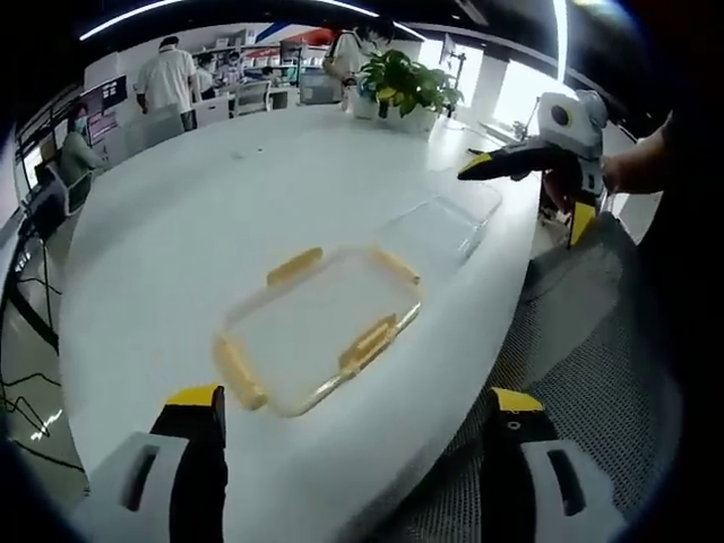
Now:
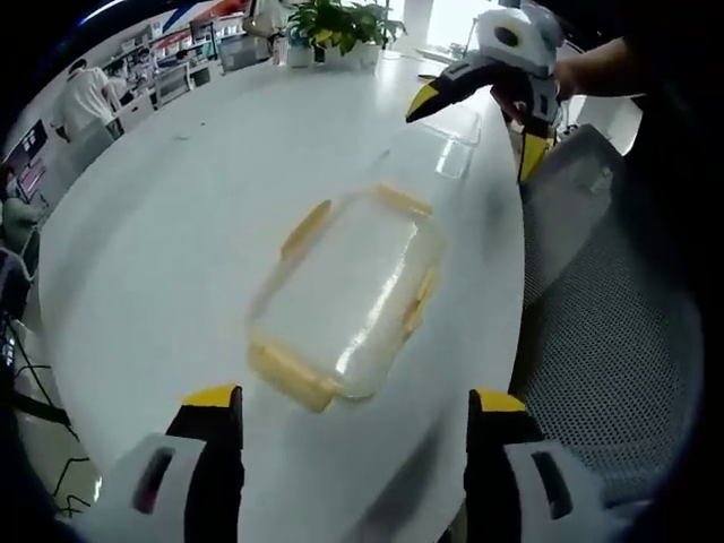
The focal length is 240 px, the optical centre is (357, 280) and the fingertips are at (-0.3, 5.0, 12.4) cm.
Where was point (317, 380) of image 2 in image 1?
[253, 384]
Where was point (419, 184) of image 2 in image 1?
[415, 254]
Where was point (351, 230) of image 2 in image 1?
[336, 279]
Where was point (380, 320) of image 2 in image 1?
[328, 358]
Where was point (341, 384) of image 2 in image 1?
[272, 394]
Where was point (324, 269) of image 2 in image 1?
[299, 304]
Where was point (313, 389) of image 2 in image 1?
[249, 390]
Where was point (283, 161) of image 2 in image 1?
[309, 204]
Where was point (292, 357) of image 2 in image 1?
[244, 360]
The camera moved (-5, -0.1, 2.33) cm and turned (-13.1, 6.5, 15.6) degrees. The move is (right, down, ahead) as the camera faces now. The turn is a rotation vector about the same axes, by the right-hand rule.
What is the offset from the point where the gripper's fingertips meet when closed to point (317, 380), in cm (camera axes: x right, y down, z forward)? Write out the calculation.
In image 1: (253, 384)
Lens distortion: too large to triangulate
Depth by eye ≈ 13.2 cm
Right of the camera ≈ -2.4 cm
Down from the camera ≈ 5.9 cm
Offset = (right, down, depth) - fingertips = (-2.4, 5.9, 13.2) - (-0.3, 5.0, 12.4) = (-2.1, 0.9, 0.8) cm
Between the fingers? maybe
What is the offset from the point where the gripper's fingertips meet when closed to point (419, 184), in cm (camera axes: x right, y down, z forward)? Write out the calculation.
In image 1: (415, 254)
Lens distortion: too large to triangulate
Depth by eye ≈ 25.4 cm
Right of the camera ≈ 7.0 cm
Down from the camera ≈ -11.0 cm
Offset = (right, down, depth) - fingertips = (7.0, -11.0, 25.4) - (-0.3, 5.0, 12.4) = (7.3, -16.0, 13.0) cm
Between the fingers? no
